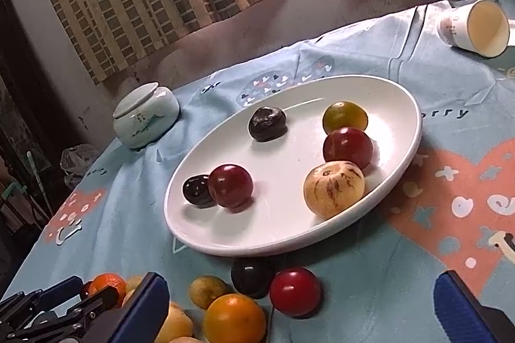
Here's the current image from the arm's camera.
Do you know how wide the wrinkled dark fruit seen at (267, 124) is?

44 mm

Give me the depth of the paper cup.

326 mm

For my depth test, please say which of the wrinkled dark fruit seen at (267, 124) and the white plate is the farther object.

The wrinkled dark fruit

